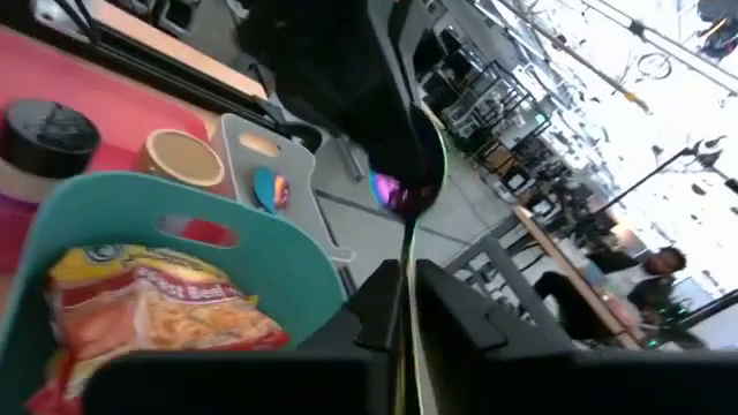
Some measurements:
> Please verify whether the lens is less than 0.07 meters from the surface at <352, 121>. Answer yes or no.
No
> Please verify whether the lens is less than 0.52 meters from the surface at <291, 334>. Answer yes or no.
Yes
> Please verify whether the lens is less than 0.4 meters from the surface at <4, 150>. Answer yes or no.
Yes
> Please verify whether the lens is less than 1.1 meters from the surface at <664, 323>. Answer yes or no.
No
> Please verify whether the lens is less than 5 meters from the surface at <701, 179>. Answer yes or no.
Yes
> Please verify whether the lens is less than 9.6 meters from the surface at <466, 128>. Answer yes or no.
Yes
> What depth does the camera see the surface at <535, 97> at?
The distance between the lens and the surface at <535, 97> is 4.76 meters.
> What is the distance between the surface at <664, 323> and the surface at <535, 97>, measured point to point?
Between the surface at <664, 323> and the surface at <535, 97>, the distance is 3.20 meters.
